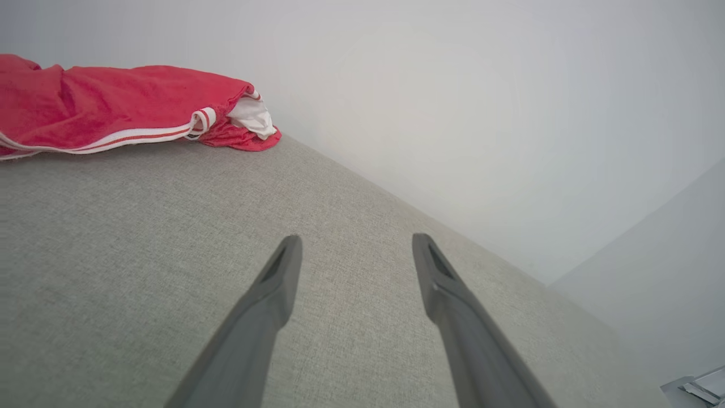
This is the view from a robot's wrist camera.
camera to pixel <319, 283> longer than camera to pixel <355, 226>?
1) Yes 2) No

2

pixel <72, 162> further from lens than pixel <587, 21>
1) No 2) Yes

1

How far away does pixel <507, 198> sit from the point where this was shot?
1) 108 centimetres 2) 37 centimetres 3) 184 centimetres 4) 63 centimetres

4

Is the distance from the camera to pixel <175, 166> greater than the distance to pixel <158, 32>?
1) Yes 2) No

2

Can you estimate how far pixel <507, 198> is from pixel <72, 162>?
1) 71 centimetres 2) 45 centimetres

1

